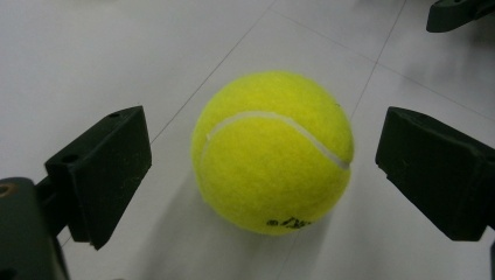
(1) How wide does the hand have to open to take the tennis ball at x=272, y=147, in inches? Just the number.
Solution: 2.3
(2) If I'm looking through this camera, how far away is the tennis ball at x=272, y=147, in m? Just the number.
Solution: 0.079
